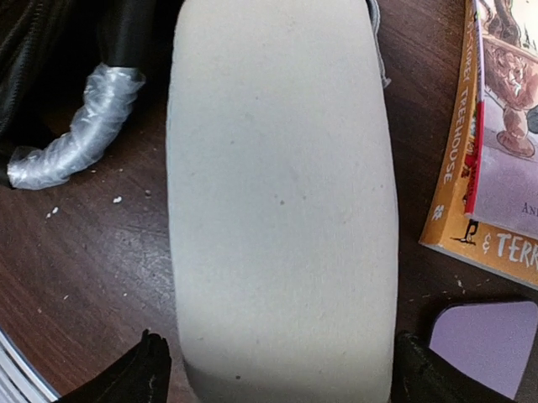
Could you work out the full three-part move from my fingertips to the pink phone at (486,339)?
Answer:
The pink phone at (486,339) is 101 mm to the right, 14 mm down and 1 mm forward.
